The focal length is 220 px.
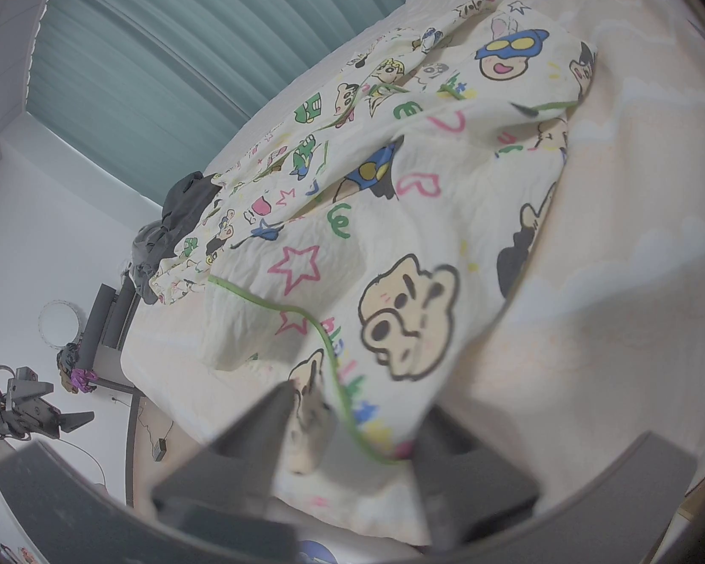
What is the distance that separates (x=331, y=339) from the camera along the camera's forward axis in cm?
9.6

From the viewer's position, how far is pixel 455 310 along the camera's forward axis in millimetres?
64

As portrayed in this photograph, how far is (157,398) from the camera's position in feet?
0.771

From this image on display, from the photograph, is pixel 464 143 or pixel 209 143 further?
pixel 209 143

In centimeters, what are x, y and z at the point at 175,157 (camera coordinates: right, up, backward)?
(-157.1, 109.5, -142.5)

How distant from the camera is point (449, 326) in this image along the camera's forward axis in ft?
0.210

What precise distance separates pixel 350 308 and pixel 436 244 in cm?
4.5

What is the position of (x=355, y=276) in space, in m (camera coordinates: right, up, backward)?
(0.001, 0.002, -0.104)

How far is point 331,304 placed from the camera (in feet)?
0.348

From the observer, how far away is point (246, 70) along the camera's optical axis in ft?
3.163

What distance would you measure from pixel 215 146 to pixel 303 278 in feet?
6.753

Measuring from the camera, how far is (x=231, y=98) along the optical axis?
3.645ft

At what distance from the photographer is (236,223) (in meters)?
0.229

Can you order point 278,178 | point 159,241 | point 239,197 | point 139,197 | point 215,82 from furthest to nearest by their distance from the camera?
point 139,197 → point 215,82 → point 159,241 → point 239,197 → point 278,178

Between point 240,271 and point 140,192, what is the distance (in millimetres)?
2903

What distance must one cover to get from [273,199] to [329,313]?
0.170 meters

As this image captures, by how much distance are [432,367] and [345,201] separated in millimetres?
97

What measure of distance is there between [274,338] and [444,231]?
0.088 metres

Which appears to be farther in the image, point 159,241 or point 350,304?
point 159,241

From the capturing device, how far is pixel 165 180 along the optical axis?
63.48 inches

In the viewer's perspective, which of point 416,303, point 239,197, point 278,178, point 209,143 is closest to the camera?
point 416,303

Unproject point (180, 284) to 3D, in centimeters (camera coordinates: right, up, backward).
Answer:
(-25.5, -0.7, -27.2)

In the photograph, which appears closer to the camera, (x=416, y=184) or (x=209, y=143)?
(x=416, y=184)
